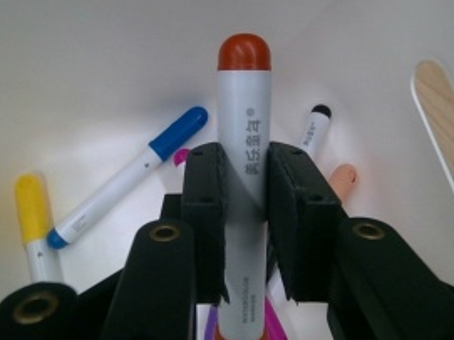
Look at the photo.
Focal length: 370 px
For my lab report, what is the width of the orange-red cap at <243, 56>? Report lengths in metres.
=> 0.014 m
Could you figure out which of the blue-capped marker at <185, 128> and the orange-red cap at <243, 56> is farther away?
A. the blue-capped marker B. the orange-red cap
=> A. the blue-capped marker
